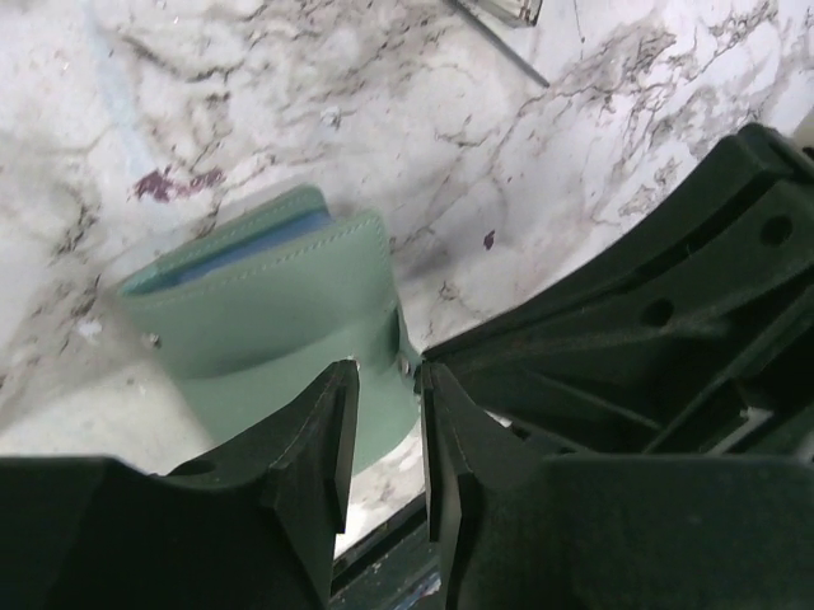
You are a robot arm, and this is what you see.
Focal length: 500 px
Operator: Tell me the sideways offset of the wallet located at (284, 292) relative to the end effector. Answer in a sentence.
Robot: Measured left/right from the fingertips, the wallet located at (284, 292) sits 3.2 centimeters left.
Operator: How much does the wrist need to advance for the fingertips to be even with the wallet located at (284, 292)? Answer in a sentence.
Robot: To be level with the wallet located at (284, 292), the gripper must still advance 2.1 centimeters.
